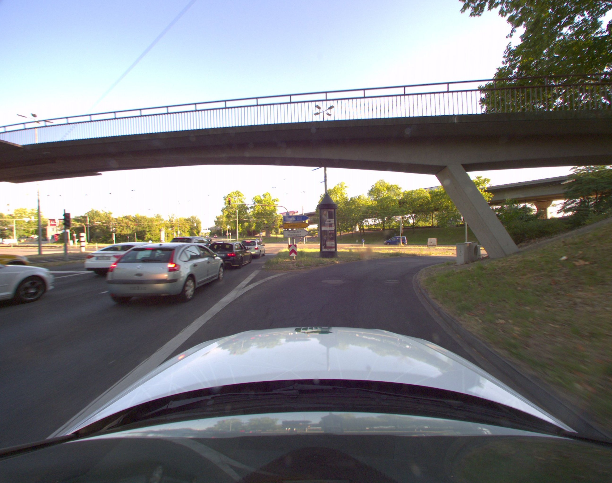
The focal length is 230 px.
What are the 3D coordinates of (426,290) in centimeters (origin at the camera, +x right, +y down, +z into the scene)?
(337, 144, 664)

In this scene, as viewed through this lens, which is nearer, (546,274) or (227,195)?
(546,274)

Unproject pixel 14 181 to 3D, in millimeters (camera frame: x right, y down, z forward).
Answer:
(-23127, -4497, 17924)

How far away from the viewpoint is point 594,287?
4.65 m

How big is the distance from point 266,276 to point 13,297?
6.83 m

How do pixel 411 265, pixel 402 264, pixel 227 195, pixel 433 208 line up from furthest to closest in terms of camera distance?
pixel 227 195
pixel 433 208
pixel 402 264
pixel 411 265

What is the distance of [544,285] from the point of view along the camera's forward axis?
17.3ft

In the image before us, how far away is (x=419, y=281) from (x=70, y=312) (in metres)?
9.94

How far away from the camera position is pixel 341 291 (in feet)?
23.2

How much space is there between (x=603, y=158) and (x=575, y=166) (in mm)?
1027

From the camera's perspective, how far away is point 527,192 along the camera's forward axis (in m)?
59.9

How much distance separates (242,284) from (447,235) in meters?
66.4

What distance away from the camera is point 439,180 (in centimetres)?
1076

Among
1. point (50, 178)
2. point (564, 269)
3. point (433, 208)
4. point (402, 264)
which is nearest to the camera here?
point (564, 269)

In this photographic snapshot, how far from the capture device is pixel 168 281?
5.27 m

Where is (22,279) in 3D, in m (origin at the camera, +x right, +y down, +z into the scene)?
(-6.87, 0.93, 5.46)

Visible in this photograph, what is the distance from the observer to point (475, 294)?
558cm

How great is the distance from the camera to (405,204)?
72524 mm

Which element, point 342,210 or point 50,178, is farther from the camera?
point 342,210

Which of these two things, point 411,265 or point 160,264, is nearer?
point 160,264

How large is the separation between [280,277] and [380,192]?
66.7m

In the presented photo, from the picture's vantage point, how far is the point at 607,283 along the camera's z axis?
4.64 m

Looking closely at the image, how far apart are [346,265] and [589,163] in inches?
458
